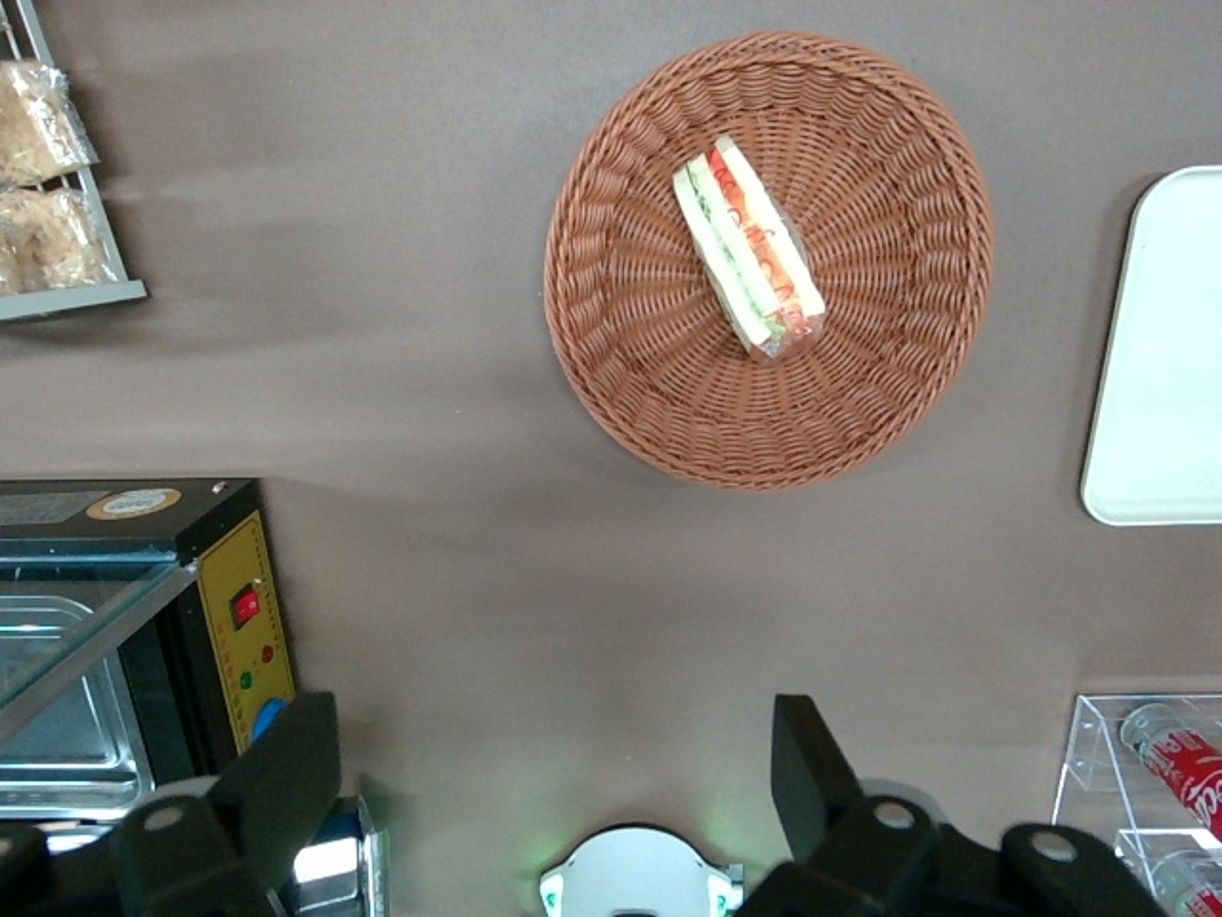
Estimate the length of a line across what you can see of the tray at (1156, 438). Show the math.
True size: about 26.1 cm
Edge pixels: (1152, 186), (1152, 524)
Apparent size = 524 - 186 = 338 px
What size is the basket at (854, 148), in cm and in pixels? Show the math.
True size: about 29.2 cm
Edge pixels: (665, 470), (873, 53)
Apparent size = sqrt((873 - 665)^2 + (470 - 53)^2) = 466 px
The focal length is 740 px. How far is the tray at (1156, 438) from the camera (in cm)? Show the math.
Distance = focal length * true size / apparent size = 740 * 26.1 / 338 = 57.1 cm
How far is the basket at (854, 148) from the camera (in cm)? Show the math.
Distance = focal length * true size / apparent size = 740 * 29.2 / 466 = 46.4 cm
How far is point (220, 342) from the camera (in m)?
0.57
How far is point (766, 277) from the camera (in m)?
0.43
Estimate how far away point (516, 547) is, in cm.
62.1
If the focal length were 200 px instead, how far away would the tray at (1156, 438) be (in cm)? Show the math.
Distance = focal length * true size / apparent size = 200 * 26.1 / 338 = 15.4 cm
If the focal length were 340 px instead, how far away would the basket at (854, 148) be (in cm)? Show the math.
Distance = focal length * true size / apparent size = 340 * 29.2 / 466 = 21.3 cm
